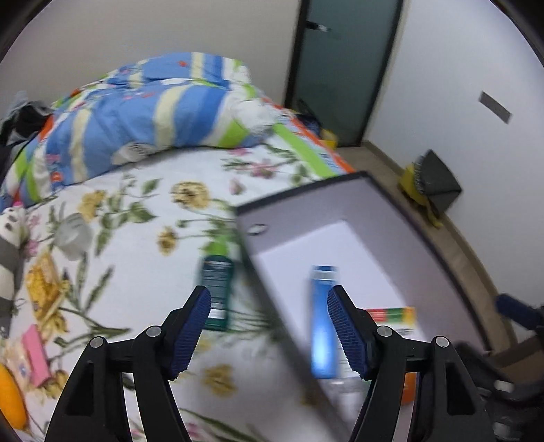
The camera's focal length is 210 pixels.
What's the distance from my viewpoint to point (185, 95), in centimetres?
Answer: 39.2 centimetres
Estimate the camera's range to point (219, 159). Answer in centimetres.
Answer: 46.7 centimetres
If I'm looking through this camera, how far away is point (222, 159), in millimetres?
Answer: 467 millimetres
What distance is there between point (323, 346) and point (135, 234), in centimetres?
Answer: 33.5 centimetres
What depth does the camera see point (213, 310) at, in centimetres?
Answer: 24.0 centimetres
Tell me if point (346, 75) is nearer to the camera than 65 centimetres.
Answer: no
